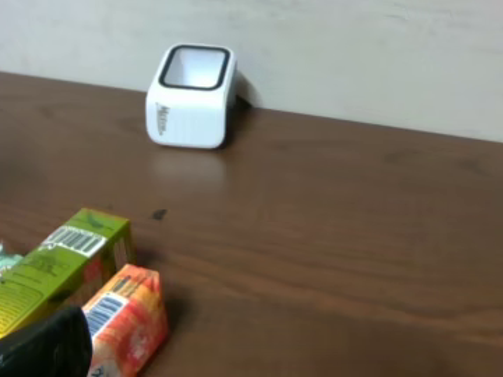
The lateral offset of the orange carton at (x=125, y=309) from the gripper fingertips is 10 cm left.
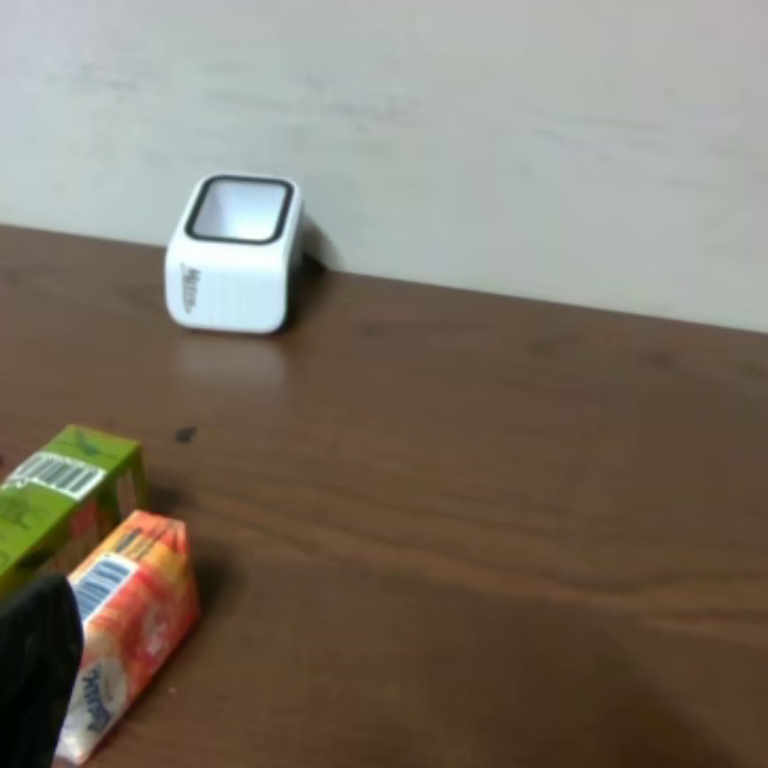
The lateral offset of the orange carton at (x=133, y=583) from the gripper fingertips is 10 cm left.
